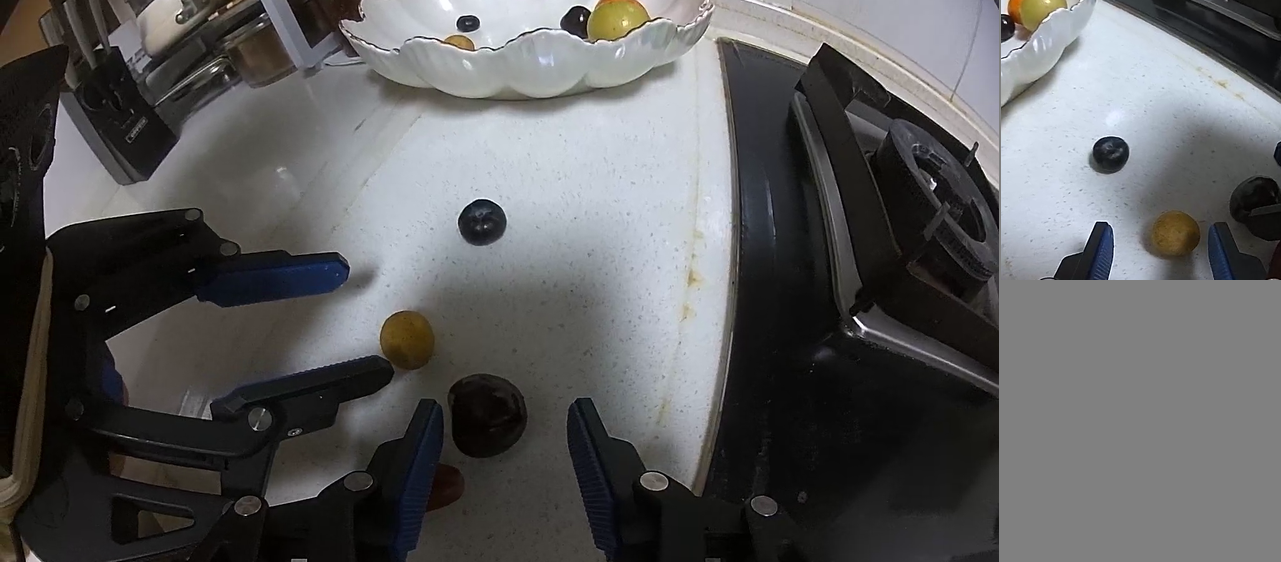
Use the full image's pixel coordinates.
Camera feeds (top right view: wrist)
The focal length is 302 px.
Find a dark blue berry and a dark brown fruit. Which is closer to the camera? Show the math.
Dark blue berry: pixel (1110, 153), depth ≈ 17.3 cm
Dark brown fruit: pixel (1256, 195), depth ≈ 14.1 cm
Compare the depths: 14.1 < 17.3
Answer: dark brown fruit
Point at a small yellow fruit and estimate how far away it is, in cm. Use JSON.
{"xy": [1175, 233], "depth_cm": 13.6}
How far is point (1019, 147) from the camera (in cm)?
19.9
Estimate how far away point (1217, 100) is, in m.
0.21
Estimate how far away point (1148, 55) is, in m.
0.25
